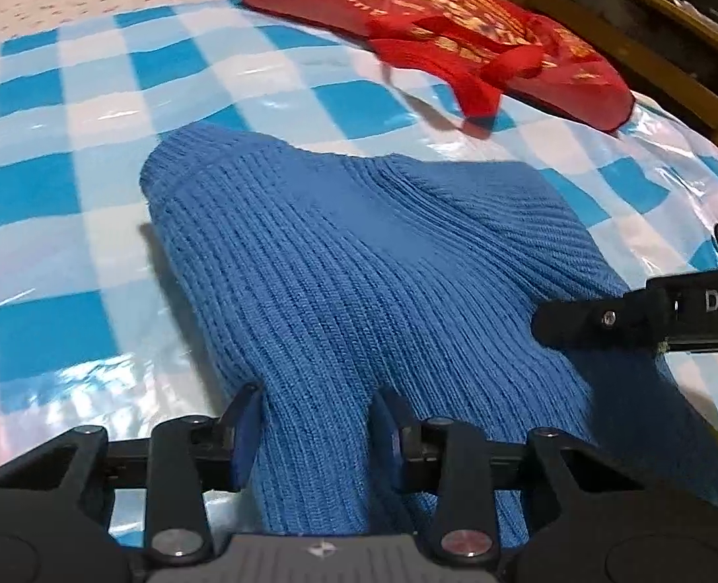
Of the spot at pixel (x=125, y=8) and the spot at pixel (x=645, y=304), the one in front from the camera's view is the spot at pixel (x=645, y=304).
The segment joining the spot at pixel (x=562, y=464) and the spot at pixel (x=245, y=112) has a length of 11.2 in.
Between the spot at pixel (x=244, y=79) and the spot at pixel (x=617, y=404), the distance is 12.1 in.
